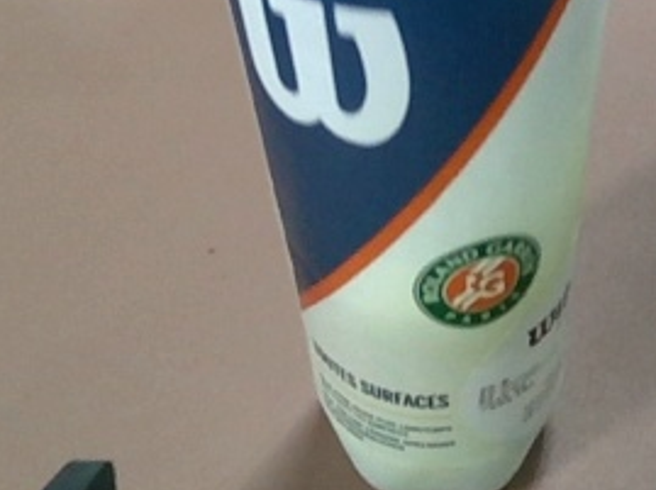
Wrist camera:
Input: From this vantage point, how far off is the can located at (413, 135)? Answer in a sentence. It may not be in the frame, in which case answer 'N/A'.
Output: Measured from the camera, the can located at (413, 135) is 16.5 cm away.
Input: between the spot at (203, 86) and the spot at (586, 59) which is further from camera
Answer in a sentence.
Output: Measured from the camera, the farther of the spot at (203, 86) and the spot at (586, 59) is the spot at (203, 86).
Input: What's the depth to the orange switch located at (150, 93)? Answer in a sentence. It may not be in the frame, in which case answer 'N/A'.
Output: N/A
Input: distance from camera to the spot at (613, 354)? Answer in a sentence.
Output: The z-distance from the camera to the spot at (613, 354) is 31.4 cm.
